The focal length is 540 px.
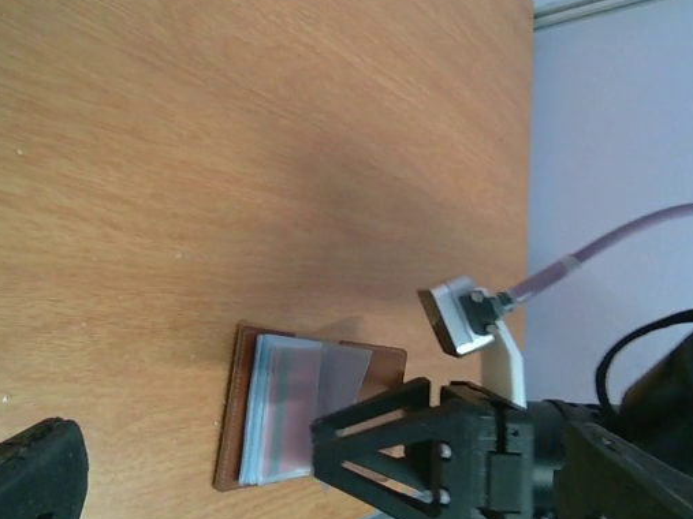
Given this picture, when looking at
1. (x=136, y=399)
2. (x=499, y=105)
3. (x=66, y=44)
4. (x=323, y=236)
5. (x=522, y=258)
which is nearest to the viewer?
(x=66, y=44)

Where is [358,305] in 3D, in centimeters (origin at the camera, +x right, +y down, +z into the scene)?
(1.0, 3.9, 45.7)

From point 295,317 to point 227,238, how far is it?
8.6 centimetres

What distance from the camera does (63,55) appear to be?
249 millimetres

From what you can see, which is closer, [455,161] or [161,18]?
[161,18]

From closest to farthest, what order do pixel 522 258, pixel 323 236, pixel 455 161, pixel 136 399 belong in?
pixel 136 399 < pixel 323 236 < pixel 455 161 < pixel 522 258

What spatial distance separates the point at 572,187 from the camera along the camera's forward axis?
33.21 inches

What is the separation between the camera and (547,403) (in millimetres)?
300

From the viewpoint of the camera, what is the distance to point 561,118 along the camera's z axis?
868 millimetres

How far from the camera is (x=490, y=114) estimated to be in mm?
714

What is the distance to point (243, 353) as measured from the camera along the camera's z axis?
338 mm

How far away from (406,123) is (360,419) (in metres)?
0.32

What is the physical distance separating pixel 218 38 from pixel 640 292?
694mm

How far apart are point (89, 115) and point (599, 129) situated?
0.78 m

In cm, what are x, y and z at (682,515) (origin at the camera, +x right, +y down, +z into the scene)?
(3.9, 3.0, 6.4)

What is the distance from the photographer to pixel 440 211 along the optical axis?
1.927 ft

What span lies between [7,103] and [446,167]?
0.46 m

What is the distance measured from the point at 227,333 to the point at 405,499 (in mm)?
146

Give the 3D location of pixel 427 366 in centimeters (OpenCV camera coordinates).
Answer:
(8.3, 11.1, 56.0)

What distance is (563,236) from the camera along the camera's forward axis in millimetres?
841

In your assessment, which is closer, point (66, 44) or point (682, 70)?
point (66, 44)

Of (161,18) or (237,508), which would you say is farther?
(237,508)

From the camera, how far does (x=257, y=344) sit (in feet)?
1.12
